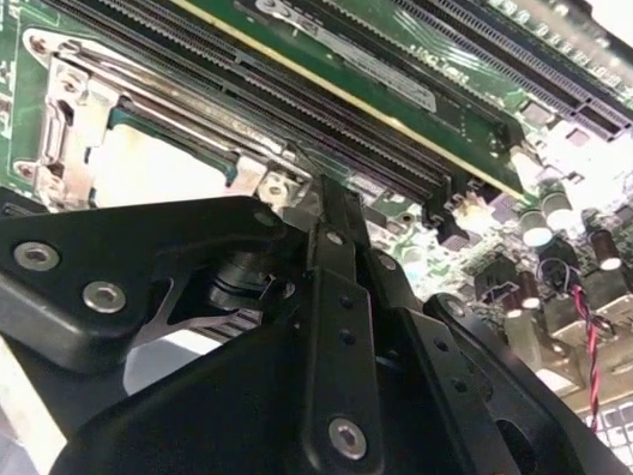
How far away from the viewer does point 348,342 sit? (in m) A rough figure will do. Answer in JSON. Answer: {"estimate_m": 0.08}
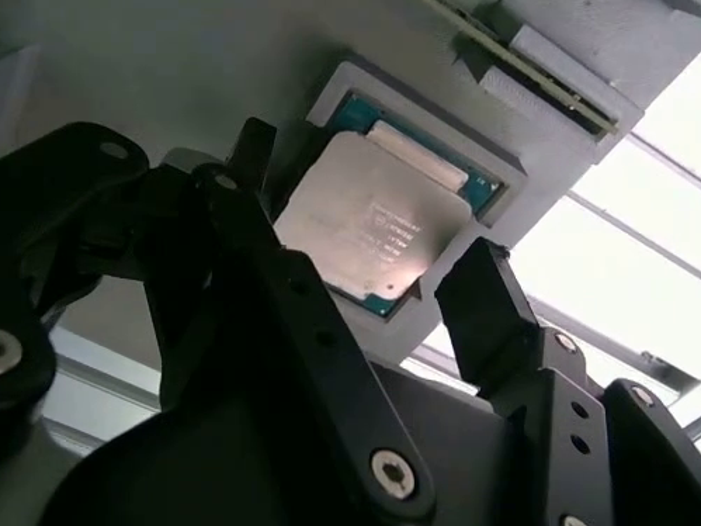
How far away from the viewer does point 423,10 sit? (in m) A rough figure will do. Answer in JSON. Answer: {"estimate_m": 0.13}
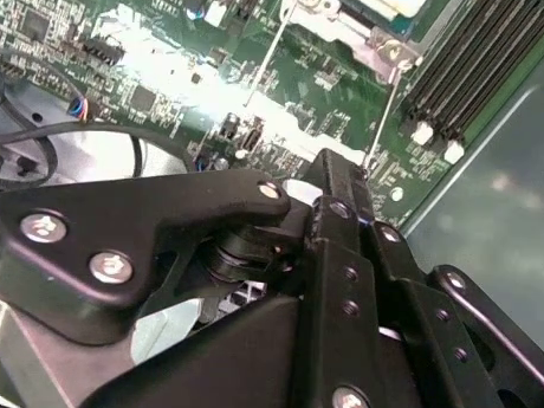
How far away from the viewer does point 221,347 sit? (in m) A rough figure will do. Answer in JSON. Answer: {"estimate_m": 0.07}
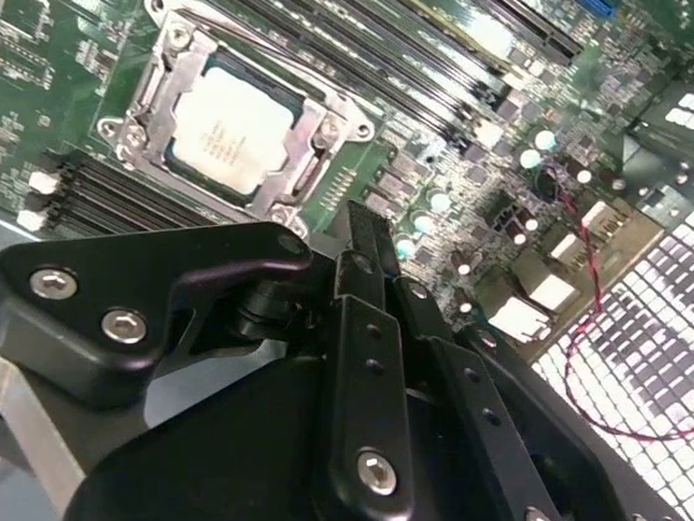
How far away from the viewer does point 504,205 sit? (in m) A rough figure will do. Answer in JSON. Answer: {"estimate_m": 0.23}
